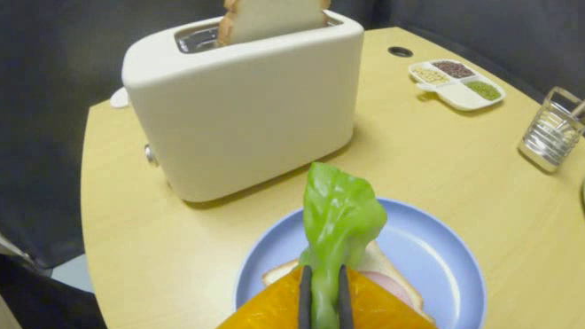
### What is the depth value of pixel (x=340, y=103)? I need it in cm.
Roughly 27.3 cm.

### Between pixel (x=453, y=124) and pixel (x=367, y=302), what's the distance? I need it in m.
Around 0.367 m, point to point.

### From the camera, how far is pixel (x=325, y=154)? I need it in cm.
It's about 32.3 cm away.

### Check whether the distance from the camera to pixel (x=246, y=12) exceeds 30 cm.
no

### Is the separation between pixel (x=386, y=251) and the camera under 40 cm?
yes

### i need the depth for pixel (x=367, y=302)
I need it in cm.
Around 10.5 cm.

